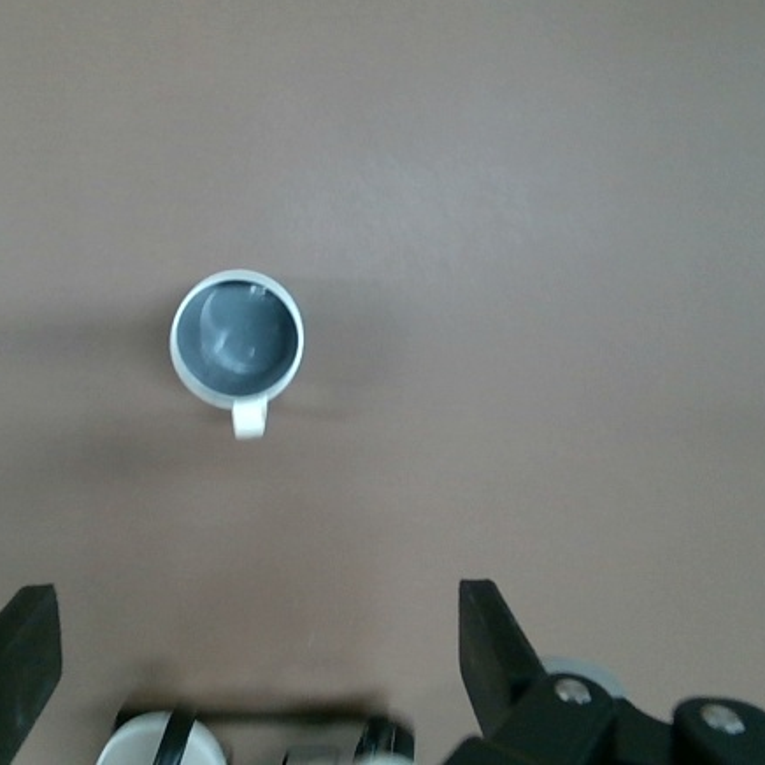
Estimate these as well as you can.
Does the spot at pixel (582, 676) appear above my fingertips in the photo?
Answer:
no
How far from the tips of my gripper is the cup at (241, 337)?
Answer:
34.9 centimeters
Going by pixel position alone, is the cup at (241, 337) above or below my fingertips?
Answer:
above
